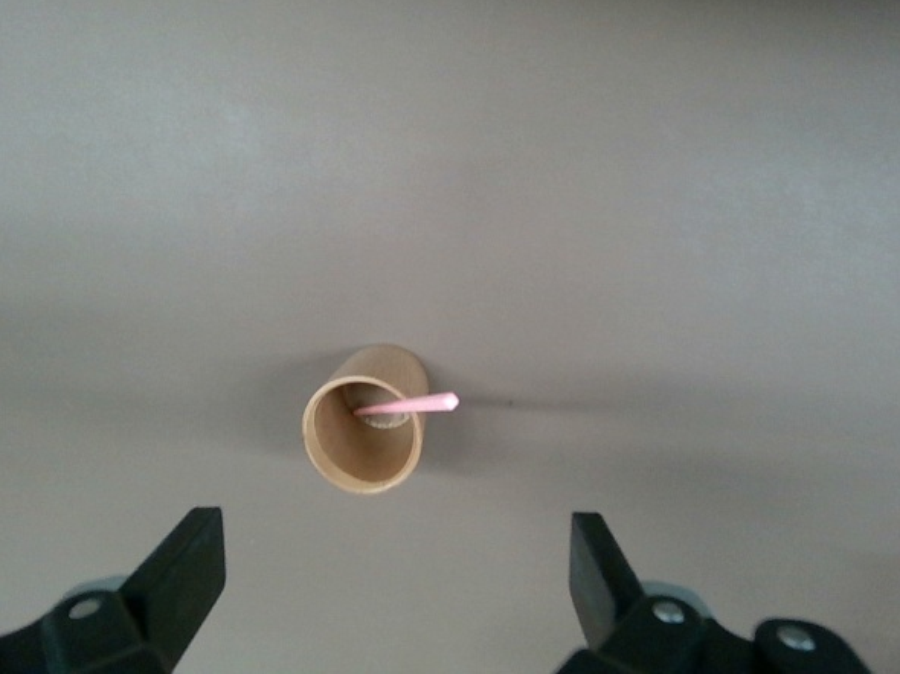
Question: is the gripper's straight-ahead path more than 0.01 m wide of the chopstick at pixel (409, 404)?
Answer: yes

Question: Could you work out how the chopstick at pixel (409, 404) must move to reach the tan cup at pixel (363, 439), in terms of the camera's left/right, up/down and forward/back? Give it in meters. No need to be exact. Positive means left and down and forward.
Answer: +0.04, +0.05, +0.11

